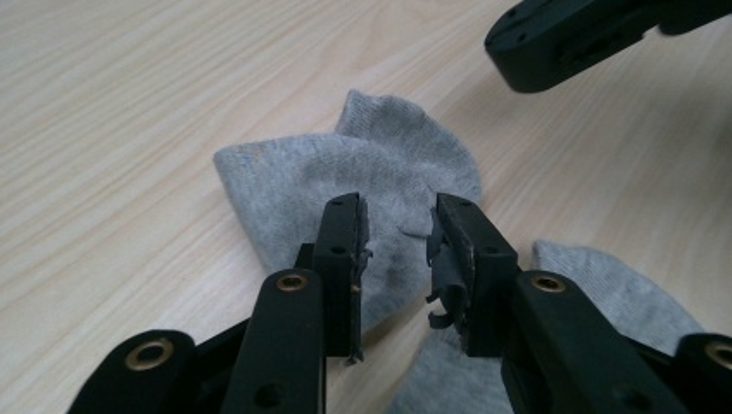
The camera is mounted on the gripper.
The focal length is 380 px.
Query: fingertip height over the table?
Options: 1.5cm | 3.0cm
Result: 3.0cm
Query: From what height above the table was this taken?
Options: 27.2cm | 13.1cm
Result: 13.1cm
